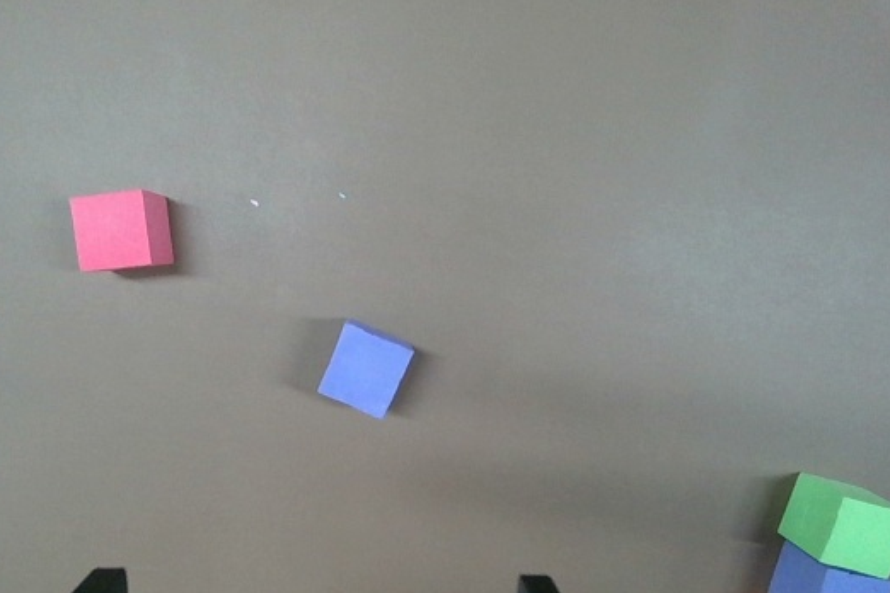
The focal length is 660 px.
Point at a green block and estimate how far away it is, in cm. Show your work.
Pixel: (846, 525)
Edge pixels: (830, 564), (858, 487)
Apparent size = √((858 - 830)² + (564 - 487)²) = 82 px
Real size ≈ 7.0 cm
Depth = focal length · real size / apparent size = 660 · 7.0 / 82 = 56.3 cm
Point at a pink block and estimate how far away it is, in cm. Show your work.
Pixel: (123, 227)
Edge pixels: (76, 237), (167, 225)
Apparent size = √((167 - 76)² + (237 - 225)²) = 92 px
Real size ≈ 7.3 cm
Depth = focal length · real size / apparent size = 660 · 7.3 / 92 = 52.4 cm
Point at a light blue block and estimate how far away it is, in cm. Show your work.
Pixel: (369, 360)
Edge pixels: (350, 405), (381, 333)
Apparent size = √((381 - 350)² + (405 - 333)²) = 78 px
Real size ≈ 6.3 cm
Depth = focal length · real size / apparent size = 660 · 6.3 / 78 = 53.3 cm
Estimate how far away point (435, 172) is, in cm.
56.9
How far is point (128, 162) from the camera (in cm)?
57.3
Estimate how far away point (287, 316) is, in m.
0.588
